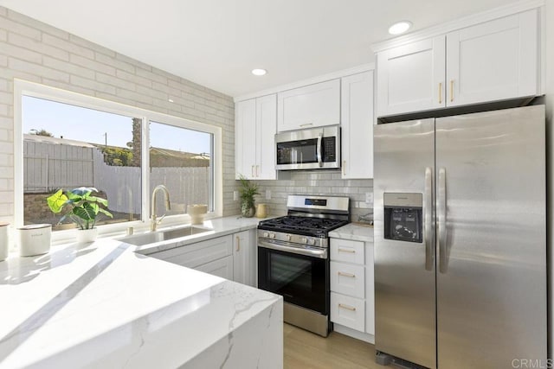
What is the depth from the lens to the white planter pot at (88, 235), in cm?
181.2
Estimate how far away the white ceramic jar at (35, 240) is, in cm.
153.2
